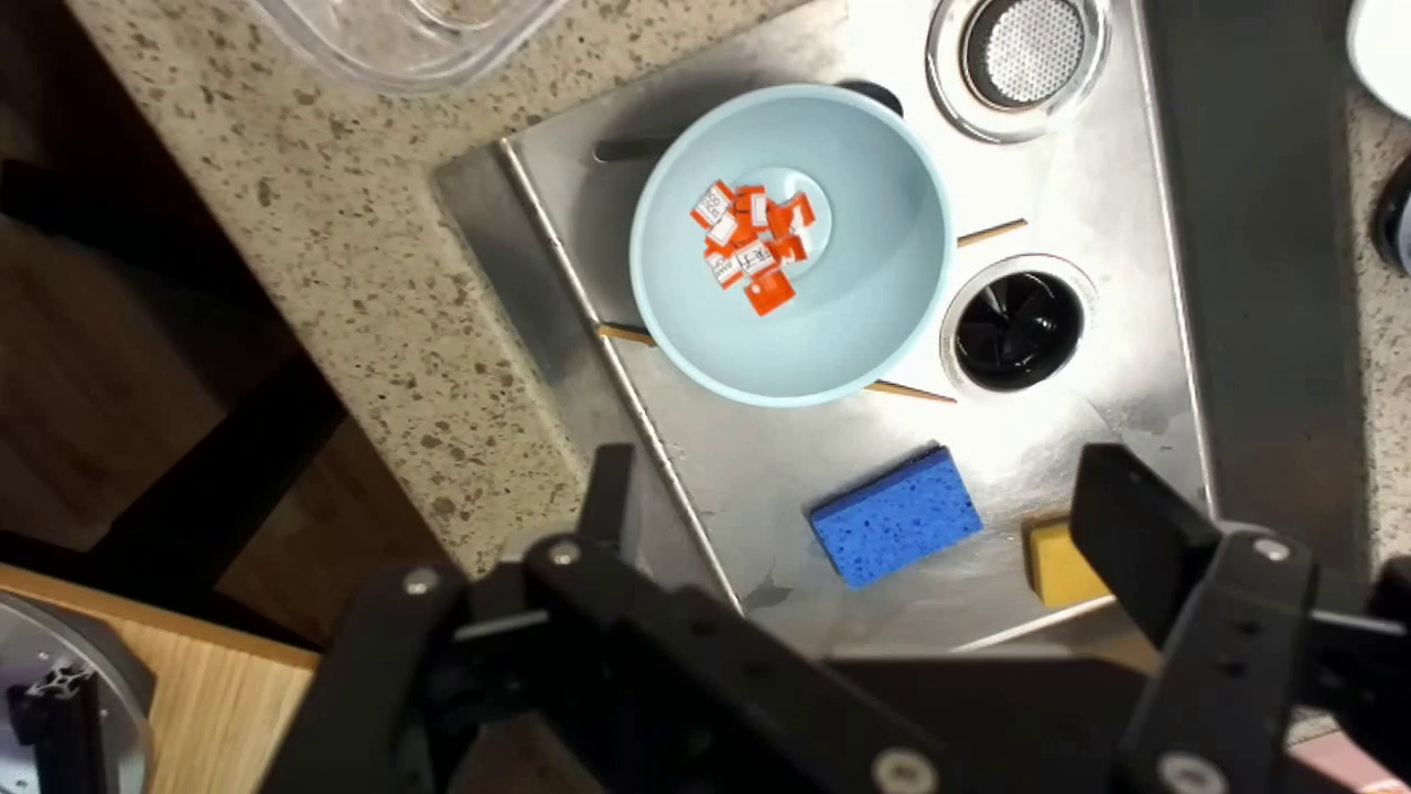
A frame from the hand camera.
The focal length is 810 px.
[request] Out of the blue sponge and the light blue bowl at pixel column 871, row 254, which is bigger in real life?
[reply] The light blue bowl
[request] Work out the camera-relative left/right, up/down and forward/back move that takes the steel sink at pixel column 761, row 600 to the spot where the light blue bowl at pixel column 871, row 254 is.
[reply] 5.9 centimetres to the right, 25.2 centimetres up, 14.9 centimetres back
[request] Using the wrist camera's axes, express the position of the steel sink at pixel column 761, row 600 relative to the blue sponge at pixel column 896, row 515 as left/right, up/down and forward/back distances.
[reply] 10.0 centimetres to the left, 7.4 centimetres down, 3.9 centimetres forward
